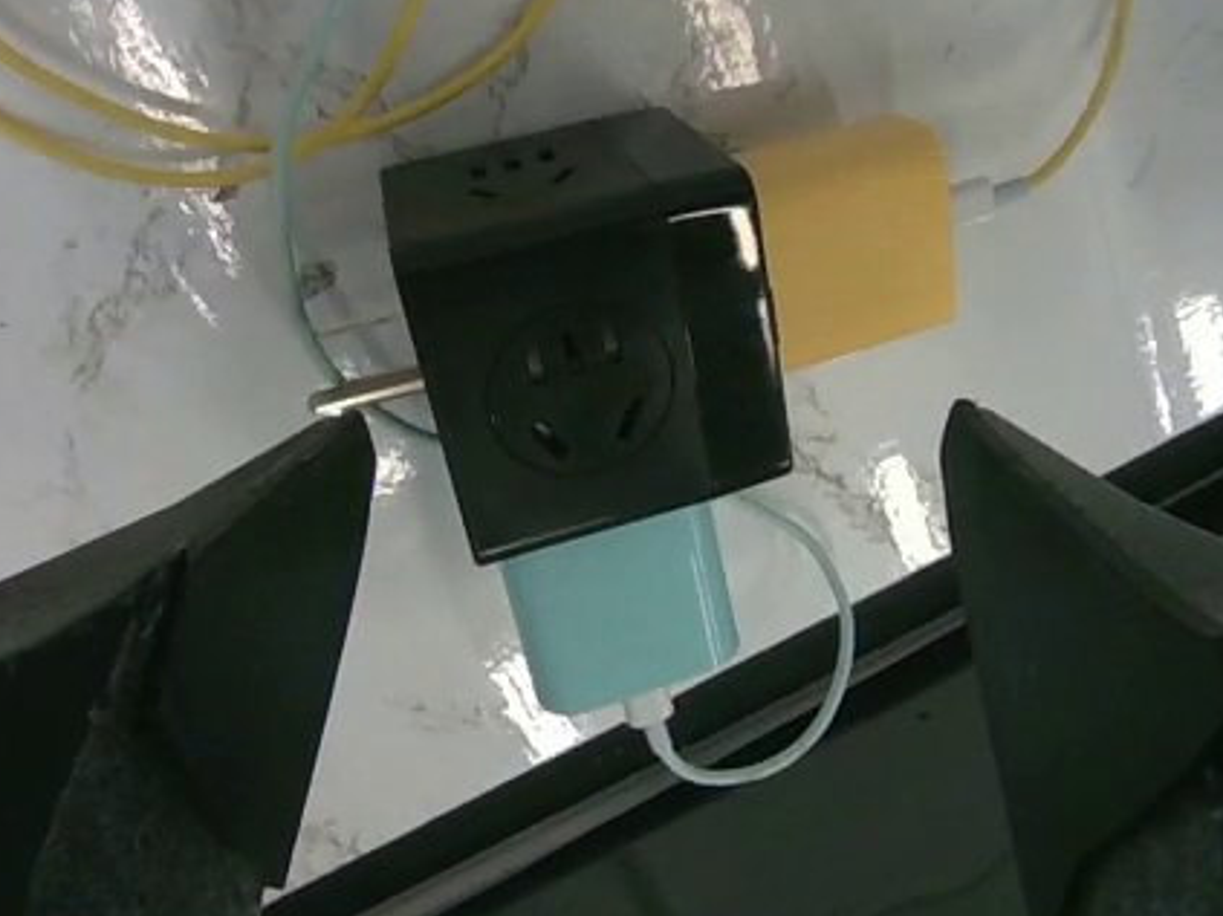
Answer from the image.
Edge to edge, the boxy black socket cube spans 0.057 m.
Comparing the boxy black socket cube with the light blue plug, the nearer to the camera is the boxy black socket cube.
